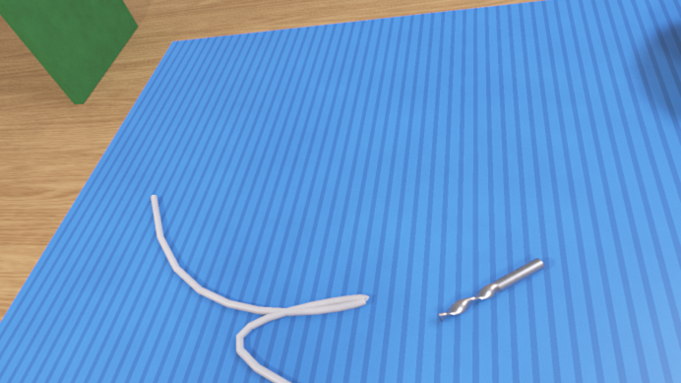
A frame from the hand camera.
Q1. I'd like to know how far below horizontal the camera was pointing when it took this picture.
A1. 48°

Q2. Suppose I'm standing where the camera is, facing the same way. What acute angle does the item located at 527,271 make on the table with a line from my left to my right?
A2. 26°

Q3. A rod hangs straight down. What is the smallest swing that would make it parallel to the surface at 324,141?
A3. 90°

